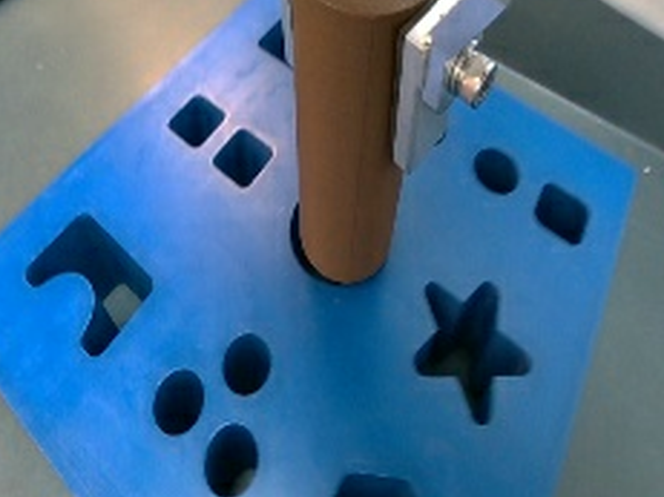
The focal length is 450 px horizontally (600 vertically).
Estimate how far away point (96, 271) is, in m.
0.223
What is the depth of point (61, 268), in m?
0.204
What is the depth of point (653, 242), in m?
0.262
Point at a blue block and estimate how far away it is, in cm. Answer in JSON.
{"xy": [248, 400], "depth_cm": 16.5}
